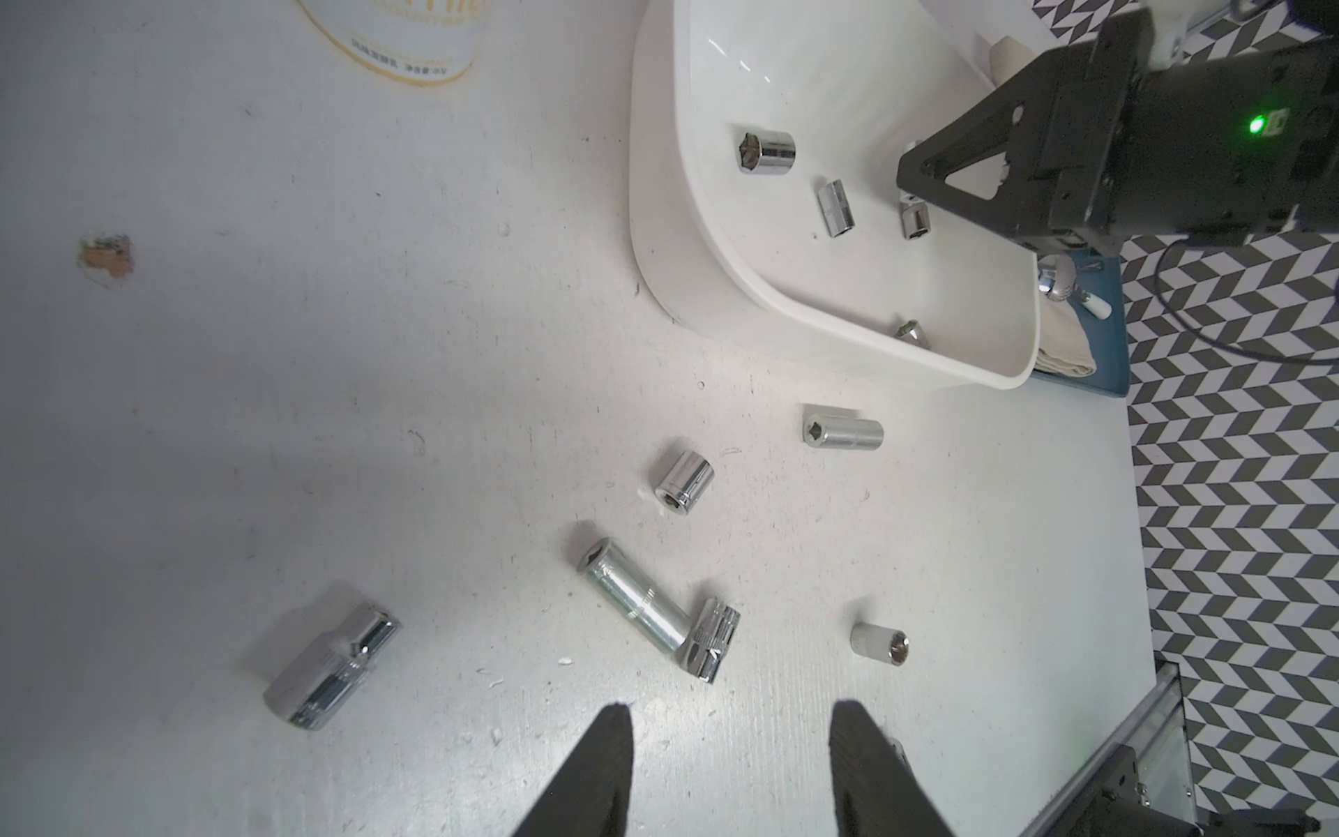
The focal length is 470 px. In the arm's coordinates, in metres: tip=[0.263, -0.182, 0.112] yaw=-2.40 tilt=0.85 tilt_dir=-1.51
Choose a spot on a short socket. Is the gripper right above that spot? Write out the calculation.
Short socket: at (681, 489)
Where the gripper would land: (547, 622)
Error right in the image ≈ 0.049 m
Error up in the image ≈ 0.046 m
Image right, in the arm's axes = (cos(yaw), sin(yaw)) = (cos(-2.40), sin(-2.40)) = (-0.737, -0.675)
Image up, in the arm's axes = (-sin(yaw), cos(yaw)) = (0.675, -0.737)
Move = error right · image right + error up · image up = 0.049 · (-0.737, -0.675) + 0.046 · (0.675, -0.737) = (-0.005, -0.067) m
New position = tip + move = (0.263, -0.182) + (-0.005, -0.067) = (0.258, -0.249) m
Distance to move = √((-0.005)² + (-0.067)²) = 0.067 m
Lined up (within 0.02 m)? 0.067 ≥ 0.02, so no
